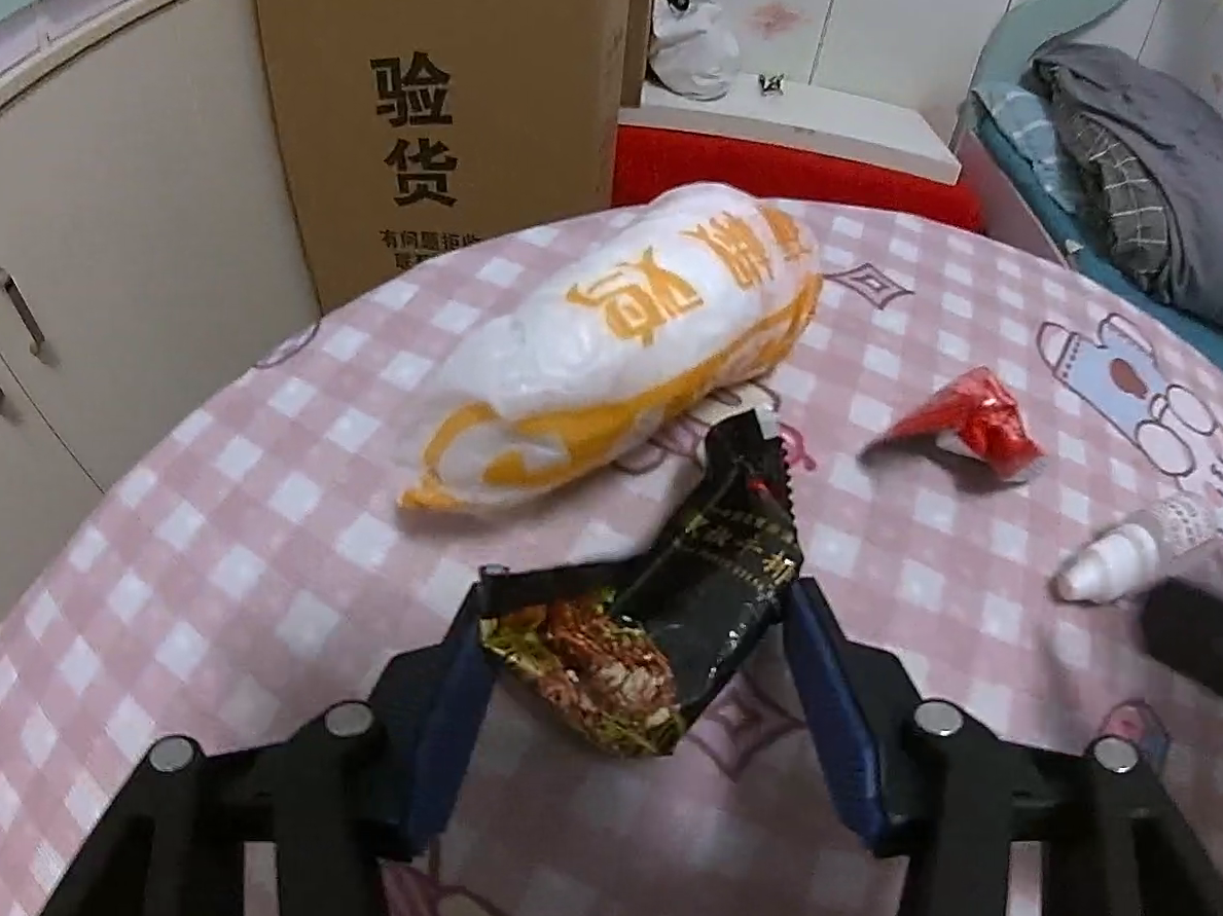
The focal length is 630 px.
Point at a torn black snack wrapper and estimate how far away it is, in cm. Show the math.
Pixel: (717, 568)
Endpoints: (659, 530), (779, 599)
Size in pixels = √((779 − 659)² + (599 − 530)²) = 138 px
Actual size ≈ 2.6 cm
Depth = focal length × actual size ÷ size in pixels = 630 × 2.6 ÷ 138 = 11.9 cm
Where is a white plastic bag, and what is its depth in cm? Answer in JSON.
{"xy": [699, 294], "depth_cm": 12.0}
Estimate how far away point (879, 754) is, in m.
0.070
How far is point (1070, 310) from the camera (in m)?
0.219
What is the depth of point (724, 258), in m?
0.129
